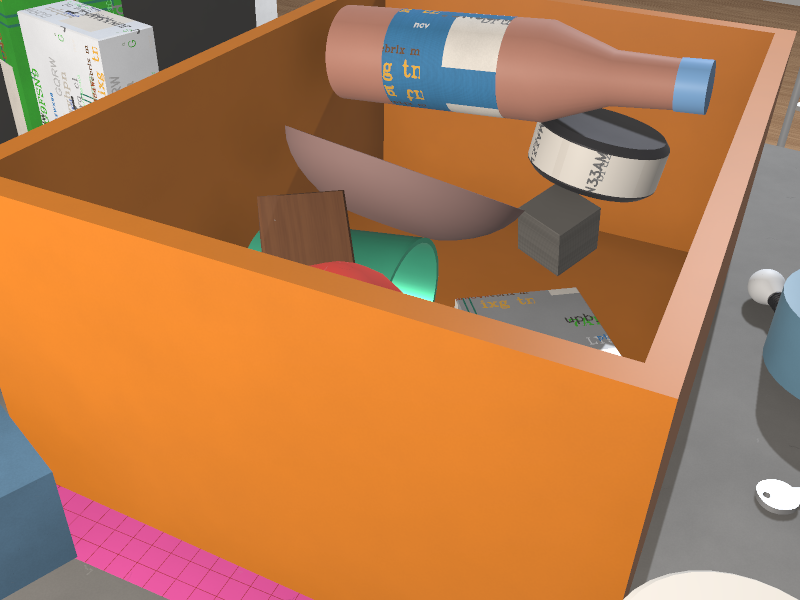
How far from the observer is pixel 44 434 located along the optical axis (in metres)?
0.41

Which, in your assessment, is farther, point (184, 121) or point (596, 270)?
point (596, 270)

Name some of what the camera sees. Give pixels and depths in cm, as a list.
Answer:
- bulb [766,287]: 56.8 cm
- can [600,155]: 50.1 cm

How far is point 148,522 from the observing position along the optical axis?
1.347 feet

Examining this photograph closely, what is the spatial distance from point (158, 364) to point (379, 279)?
97 millimetres

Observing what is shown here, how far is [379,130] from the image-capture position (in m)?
0.69

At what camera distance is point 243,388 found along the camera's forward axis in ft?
1.06

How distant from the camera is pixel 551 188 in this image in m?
0.53

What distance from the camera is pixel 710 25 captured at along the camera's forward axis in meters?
0.55

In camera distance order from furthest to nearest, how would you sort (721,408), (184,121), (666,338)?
(721,408) > (184,121) > (666,338)

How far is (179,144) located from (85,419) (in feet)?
0.53

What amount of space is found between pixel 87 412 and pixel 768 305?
44.7cm

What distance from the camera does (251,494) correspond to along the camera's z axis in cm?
35.9

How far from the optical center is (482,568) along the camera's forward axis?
316 millimetres

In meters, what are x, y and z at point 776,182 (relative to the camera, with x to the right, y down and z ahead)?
(0.332, -0.104, 0.743)

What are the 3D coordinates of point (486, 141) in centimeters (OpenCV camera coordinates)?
(6.8, -12.5, 66.2)

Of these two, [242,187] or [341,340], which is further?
[242,187]

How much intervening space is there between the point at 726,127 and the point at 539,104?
165mm
